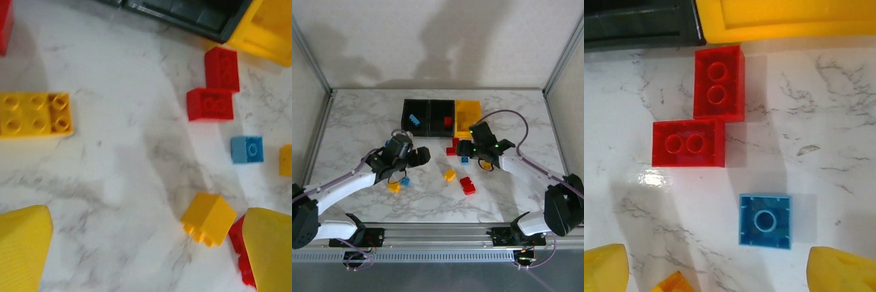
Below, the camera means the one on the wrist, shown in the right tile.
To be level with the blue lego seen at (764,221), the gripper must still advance 73 millimetres.
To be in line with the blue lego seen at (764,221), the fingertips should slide 29 millimetres to the right.
